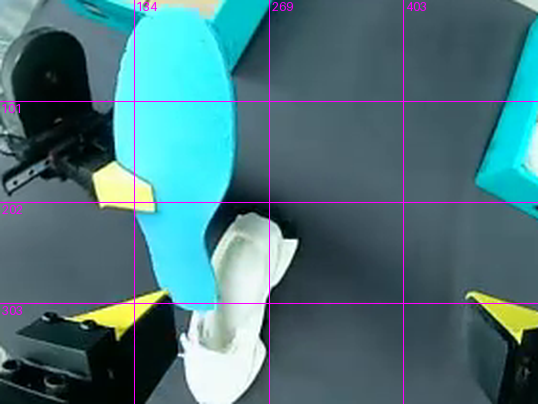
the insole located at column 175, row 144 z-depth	21 centimetres
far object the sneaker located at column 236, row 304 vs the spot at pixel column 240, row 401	the spot at pixel column 240, row 401
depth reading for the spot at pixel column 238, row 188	58 centimetres
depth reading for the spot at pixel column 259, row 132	58 centimetres
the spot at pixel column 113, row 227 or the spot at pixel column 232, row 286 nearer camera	the spot at pixel column 232, row 286
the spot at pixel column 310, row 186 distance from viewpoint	56 centimetres
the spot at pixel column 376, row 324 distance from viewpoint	53 centimetres
